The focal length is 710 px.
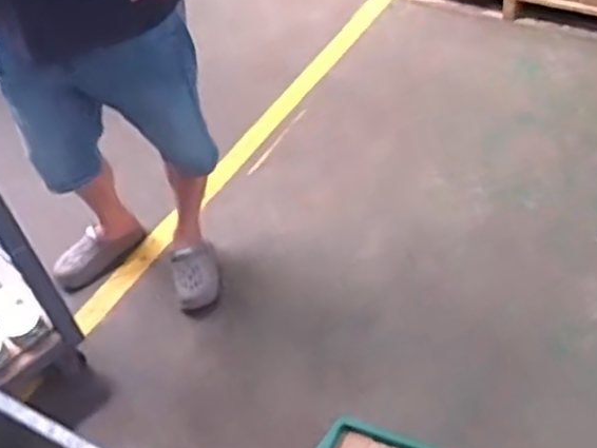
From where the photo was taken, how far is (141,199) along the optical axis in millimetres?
2301

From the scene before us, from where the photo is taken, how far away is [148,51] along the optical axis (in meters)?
1.513

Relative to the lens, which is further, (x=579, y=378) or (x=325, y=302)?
(x=325, y=302)

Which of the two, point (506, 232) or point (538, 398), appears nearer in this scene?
point (538, 398)

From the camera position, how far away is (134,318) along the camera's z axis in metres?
1.993

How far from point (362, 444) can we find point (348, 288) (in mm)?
549

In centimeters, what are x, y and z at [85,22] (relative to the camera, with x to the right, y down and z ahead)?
(-39.1, -37.9, 143.3)

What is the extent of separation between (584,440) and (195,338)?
102.5cm

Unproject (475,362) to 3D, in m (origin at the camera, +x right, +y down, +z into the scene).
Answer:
(0.422, 0.329, 1.630)

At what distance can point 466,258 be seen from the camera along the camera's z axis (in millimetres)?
1986

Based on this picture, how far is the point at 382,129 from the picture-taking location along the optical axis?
2.299 meters

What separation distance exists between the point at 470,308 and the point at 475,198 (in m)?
0.351

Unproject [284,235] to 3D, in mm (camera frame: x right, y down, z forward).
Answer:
(-32, 37, 2134)

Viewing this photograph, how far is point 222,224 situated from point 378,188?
48.2 cm

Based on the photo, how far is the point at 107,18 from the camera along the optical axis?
143.8 cm

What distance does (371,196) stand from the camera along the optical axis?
2.158 metres

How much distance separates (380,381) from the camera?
1.692 meters

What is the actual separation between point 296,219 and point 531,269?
2.340 feet

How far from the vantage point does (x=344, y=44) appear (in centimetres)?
256.2

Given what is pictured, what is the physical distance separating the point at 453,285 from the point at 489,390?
0.413 meters
